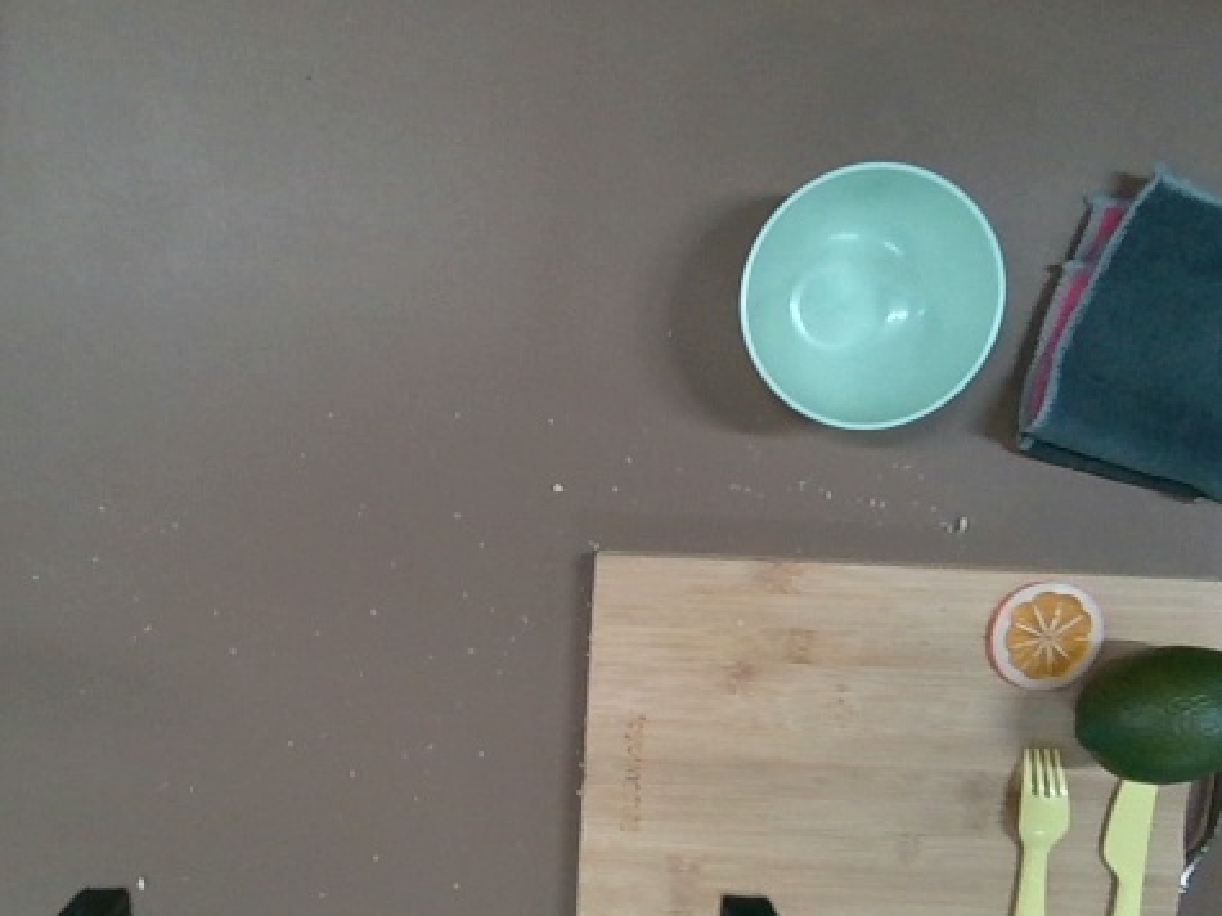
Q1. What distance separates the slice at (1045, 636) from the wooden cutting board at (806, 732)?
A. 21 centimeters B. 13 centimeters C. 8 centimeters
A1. B.

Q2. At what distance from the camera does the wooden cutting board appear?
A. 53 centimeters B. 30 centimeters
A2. A.

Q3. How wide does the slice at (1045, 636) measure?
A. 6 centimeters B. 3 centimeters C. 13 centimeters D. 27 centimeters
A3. A.

